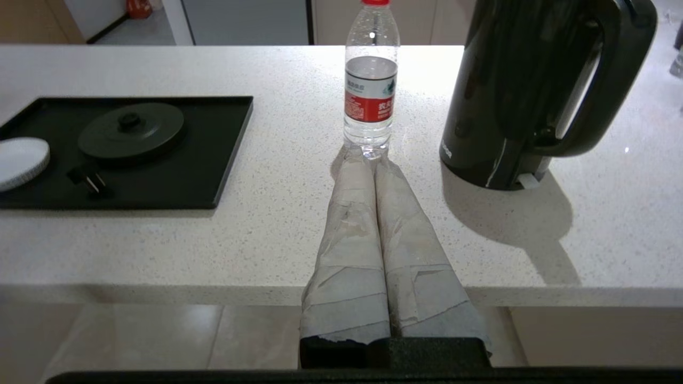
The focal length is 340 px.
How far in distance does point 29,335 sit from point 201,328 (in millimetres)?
506

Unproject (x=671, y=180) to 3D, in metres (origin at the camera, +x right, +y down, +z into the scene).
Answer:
(0.421, -0.017, 0.431)

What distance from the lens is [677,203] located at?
40.3 centimetres

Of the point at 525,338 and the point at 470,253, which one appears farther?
the point at 525,338

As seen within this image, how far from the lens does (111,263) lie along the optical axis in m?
0.346

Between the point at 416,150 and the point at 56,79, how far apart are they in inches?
25.52

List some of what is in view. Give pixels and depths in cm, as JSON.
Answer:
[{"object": "bottle", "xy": [370, 86], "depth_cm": 38.4}, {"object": "kettle", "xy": [528, 90], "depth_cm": 32.3}]

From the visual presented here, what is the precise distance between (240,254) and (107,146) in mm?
253

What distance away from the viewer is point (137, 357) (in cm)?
112.1

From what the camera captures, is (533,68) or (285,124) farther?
(285,124)

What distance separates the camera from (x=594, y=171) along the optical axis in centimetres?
44.0

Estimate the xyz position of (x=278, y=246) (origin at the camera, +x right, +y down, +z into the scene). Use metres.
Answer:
(-0.067, 0.055, 0.359)

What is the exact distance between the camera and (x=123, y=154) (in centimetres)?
43.1

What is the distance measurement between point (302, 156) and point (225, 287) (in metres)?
0.201

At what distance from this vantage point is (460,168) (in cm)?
42.0

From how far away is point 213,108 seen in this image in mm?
539

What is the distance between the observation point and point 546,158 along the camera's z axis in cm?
38.3

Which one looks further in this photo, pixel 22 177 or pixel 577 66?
pixel 22 177
